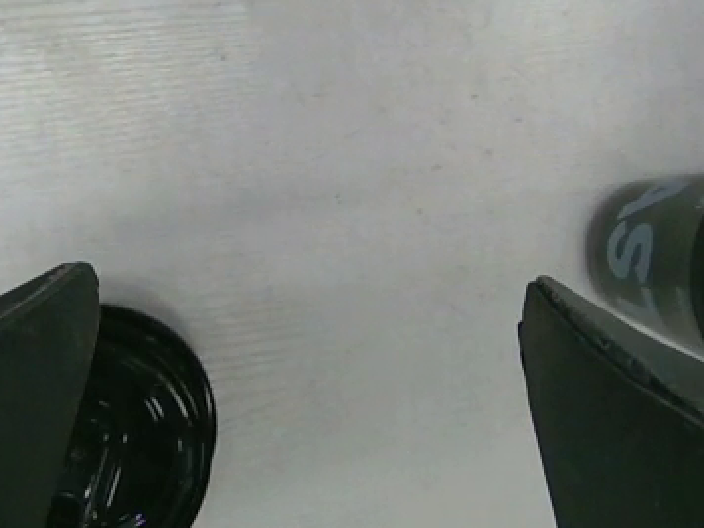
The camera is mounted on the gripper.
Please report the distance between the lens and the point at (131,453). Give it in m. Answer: About 0.280 meters.
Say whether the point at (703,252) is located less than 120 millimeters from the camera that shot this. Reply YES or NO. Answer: NO
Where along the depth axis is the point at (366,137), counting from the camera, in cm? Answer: The point at (366,137) sits about 31.8 centimeters away.
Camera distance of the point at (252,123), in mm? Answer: 304 millimeters or so.
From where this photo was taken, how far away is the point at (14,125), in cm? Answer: That's 27.9 centimeters.
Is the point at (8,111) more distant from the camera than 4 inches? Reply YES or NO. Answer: YES
